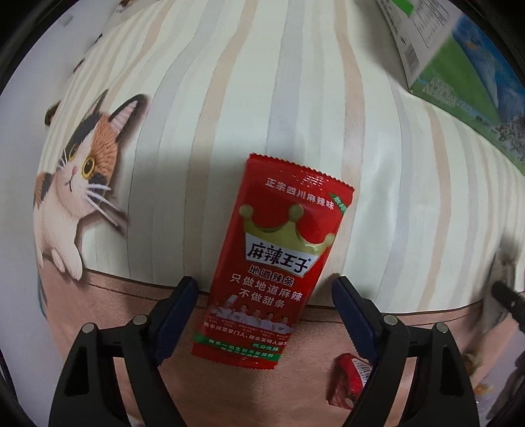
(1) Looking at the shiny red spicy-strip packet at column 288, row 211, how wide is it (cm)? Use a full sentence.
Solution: The true width of the shiny red spicy-strip packet at column 288, row 211 is 4.9 cm.
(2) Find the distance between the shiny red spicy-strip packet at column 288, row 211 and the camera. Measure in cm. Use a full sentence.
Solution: In camera coordinates, the shiny red spicy-strip packet at column 288, row 211 has a depth of 8.7 cm.
